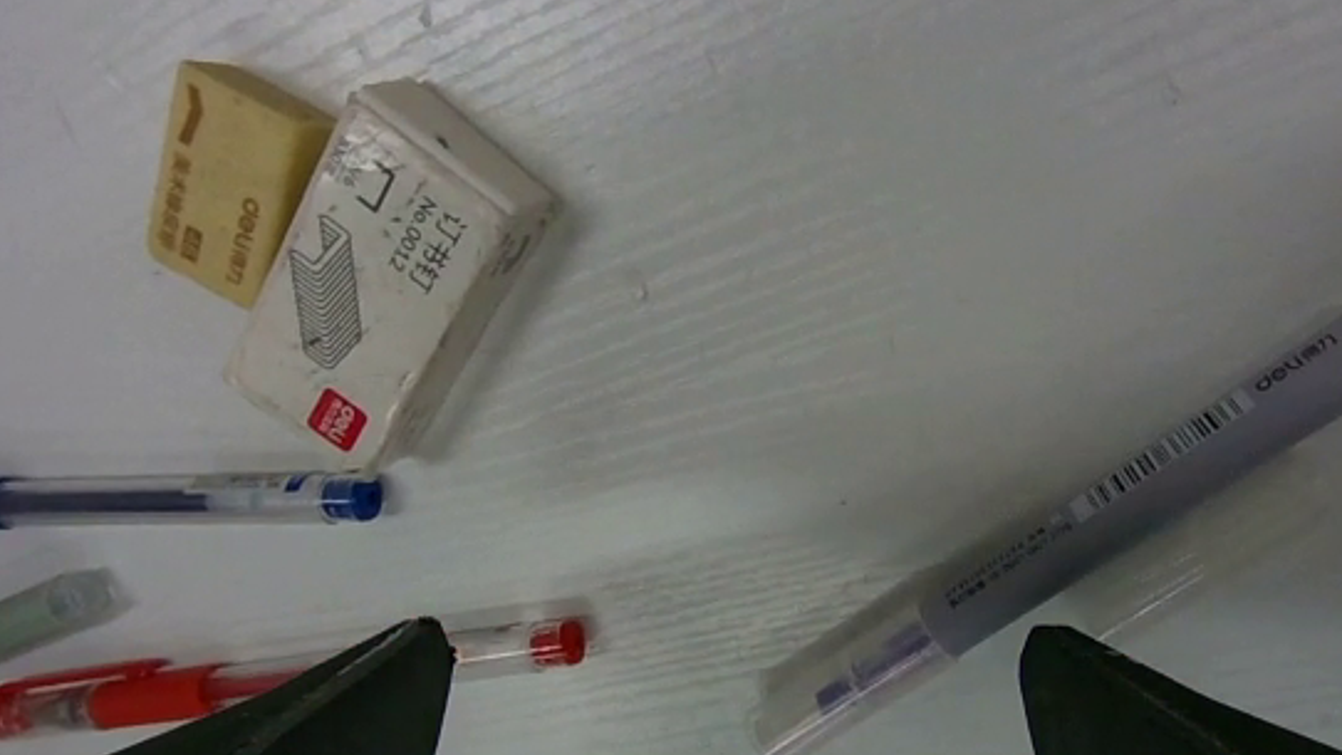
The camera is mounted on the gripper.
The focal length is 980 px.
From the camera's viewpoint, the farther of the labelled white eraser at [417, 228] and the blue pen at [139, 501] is the blue pen.
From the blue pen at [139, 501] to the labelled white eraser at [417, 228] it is nine centimetres.
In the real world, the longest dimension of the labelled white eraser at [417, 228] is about six centimetres.
